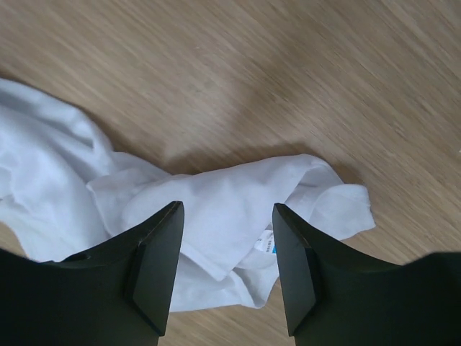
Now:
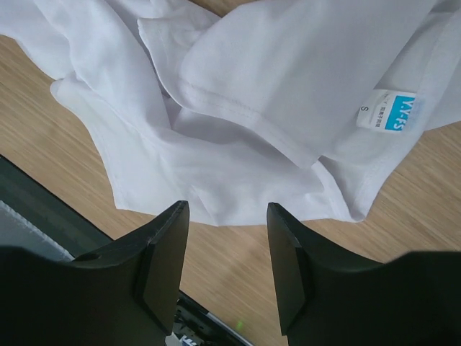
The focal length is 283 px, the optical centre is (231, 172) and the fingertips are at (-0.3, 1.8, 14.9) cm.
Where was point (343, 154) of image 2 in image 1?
[248, 264]
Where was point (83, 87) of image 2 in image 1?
[20, 211]
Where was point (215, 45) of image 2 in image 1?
[151, 201]
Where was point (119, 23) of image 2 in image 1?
[66, 168]
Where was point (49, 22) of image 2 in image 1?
out of view
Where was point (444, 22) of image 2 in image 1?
[302, 194]
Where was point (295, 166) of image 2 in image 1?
[212, 277]
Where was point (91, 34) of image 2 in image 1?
[36, 174]
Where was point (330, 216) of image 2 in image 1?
[240, 303]
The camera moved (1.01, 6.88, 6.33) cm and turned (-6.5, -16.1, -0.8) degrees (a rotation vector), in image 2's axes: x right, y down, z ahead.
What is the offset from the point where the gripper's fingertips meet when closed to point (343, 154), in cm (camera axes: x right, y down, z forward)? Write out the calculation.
In image 1: (248, 264)
Lens distortion: small
With the camera's turn undone = (248, 264) rotated by (6.5, 16.1, 0.8) degrees = (329, 234)
Disparity in y = 234 - 154 = 80 px
Pixels from centre = 234 - 172 = 62 px
Depth = (focal length * move down - pixels from centre * move ahead) / disparity = (283 * 6.88 - 62 * 6.33) / 80 = (1947.04 - 392.46) / 80 = 1554.58 / 80 = 19.4 cm
Right of the camera = (x - centre x) * depth / focal length = (343 - 231) * 19.4 / 283 = 7.7 cm
Down from the camera = (y - centre y) * depth / focal length = (154 - 172) * 19.4 / 283 = -1.2 cm
Offset = (right, down, depth) - fingertips = (7.7, -1.2, 19.4) - (-0.3, 1.8, 14.9) = (8.0, -3.0, 4.5) cm
Between the fingers? no
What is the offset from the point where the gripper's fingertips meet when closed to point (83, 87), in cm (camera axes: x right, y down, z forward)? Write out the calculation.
In image 1: (20, 211)
Lens distortion: small
With the camera's turn undone = (20, 211) rotated by (6.5, 16.1, 0.8) degrees = (125, 173)
Disparity in y = 173 - 87 = 86 px
Pixels from centre = 173 - 172 = 1 px
Depth = (focal length * move down - pixels from centre * move ahead) / disparity = (283 * 6.88 - 1 * 6.33) / 86 = (1947.04 - 6.33) / 86 = 1940.71 / 86 = 22.6 cm
Right of the camera: about -12.0 cm
Down from the camera: about -6.9 cm
Offset = (right, down, depth) - fingertips = (-12.0, -6.9, 22.6) - (-0.3, 1.8, 14.9) = (-11.7, -8.7, 7.7) cm
Between the fingers? no
